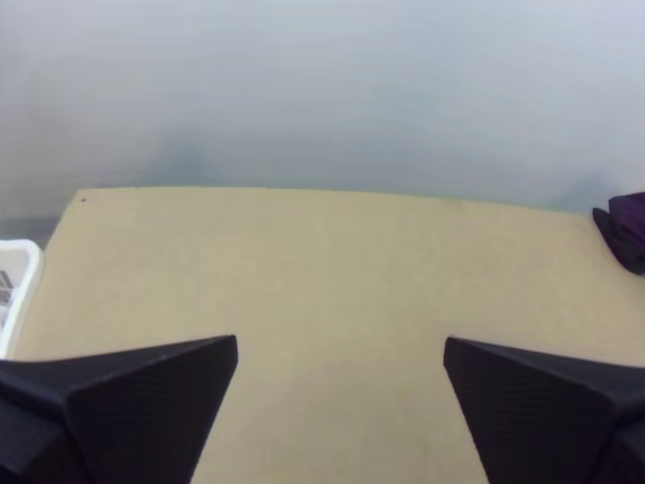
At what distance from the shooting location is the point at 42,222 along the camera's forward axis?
2.029ft

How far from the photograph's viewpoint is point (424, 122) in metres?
0.584

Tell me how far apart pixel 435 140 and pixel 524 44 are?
0.257 metres

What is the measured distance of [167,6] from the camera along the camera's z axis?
0.401 metres

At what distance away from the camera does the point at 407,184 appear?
0.676 metres

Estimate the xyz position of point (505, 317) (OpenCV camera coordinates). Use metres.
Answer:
(0.225, 0.092, 0.387)

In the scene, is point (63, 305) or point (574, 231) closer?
point (63, 305)

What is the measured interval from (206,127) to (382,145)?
30.9cm

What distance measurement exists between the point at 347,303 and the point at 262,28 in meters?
0.408

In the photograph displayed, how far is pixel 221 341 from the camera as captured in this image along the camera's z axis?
0.095 m

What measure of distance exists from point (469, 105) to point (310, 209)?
1.168ft

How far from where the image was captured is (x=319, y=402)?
0.949 ft

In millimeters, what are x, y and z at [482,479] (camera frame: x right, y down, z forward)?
(143, 214, 242)

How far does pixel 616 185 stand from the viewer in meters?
0.720

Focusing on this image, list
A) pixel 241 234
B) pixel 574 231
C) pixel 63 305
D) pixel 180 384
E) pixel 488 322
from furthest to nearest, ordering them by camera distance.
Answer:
1. pixel 574 231
2. pixel 241 234
3. pixel 488 322
4. pixel 63 305
5. pixel 180 384

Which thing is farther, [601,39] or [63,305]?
[601,39]

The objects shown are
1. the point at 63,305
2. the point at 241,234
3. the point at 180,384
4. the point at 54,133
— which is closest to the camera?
the point at 180,384

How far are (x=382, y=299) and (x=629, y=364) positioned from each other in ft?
1.296

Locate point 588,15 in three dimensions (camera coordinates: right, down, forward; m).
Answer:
(0.494, -0.441, 0.420)

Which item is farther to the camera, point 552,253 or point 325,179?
point 325,179

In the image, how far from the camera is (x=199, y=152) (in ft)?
1.900

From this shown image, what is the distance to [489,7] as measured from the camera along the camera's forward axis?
0.436 meters

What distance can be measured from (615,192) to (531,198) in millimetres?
338
